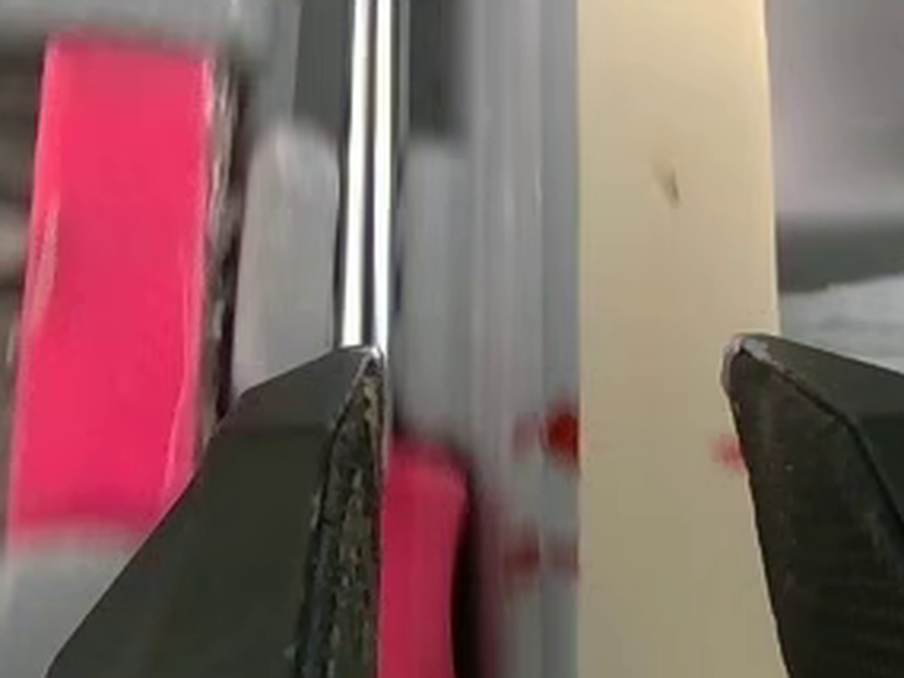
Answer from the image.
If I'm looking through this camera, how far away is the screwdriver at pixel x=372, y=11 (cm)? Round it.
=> About 13 centimeters.
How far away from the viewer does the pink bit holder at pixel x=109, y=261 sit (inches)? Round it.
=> About 4 inches.
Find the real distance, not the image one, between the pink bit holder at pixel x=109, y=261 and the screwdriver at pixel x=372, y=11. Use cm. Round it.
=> About 4 centimeters.
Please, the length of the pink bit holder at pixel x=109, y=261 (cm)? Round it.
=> About 4 centimeters.
